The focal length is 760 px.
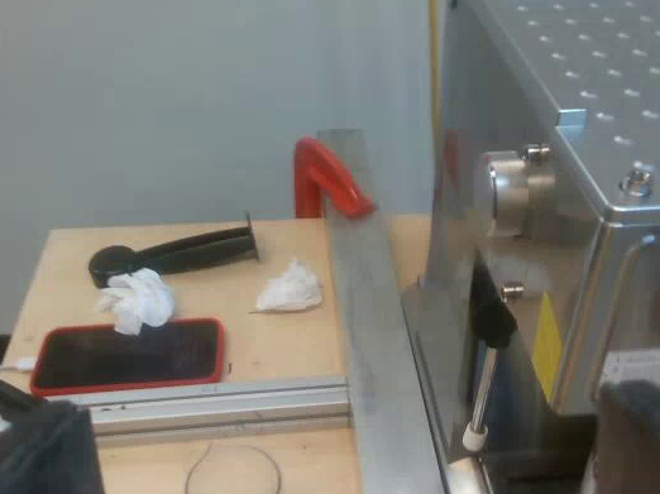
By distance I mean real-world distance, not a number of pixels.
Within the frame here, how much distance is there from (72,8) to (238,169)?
0.319 m

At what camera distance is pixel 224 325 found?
66.7 cm

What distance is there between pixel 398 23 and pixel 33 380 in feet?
2.297

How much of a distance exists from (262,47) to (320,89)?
10.2 centimetres

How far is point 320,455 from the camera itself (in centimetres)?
55.9

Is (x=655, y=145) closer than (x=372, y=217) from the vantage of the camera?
Yes

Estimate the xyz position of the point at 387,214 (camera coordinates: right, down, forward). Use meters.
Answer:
(0.059, -0.034, 0.789)

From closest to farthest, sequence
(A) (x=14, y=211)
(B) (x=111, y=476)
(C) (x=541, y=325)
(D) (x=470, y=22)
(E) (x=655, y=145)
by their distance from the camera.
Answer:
(E) (x=655, y=145) → (C) (x=541, y=325) → (D) (x=470, y=22) → (B) (x=111, y=476) → (A) (x=14, y=211)

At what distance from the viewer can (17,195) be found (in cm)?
119.5

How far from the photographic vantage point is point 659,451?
0.320 ft

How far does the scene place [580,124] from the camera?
286 mm

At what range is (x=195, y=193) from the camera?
120.7 centimetres

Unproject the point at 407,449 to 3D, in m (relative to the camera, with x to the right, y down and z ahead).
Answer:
(0.051, 0.134, 0.504)

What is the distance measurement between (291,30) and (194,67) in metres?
0.146

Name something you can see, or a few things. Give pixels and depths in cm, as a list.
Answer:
- metal rail (165,407): 56.4 cm
- phone (127,356): 62.2 cm
- table (151,478): 54.6 cm
- coffee machine (594,200): 25.2 cm

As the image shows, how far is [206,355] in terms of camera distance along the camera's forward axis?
62.2cm

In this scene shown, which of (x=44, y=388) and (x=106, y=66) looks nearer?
(x=44, y=388)

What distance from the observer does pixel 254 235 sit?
0.770 metres
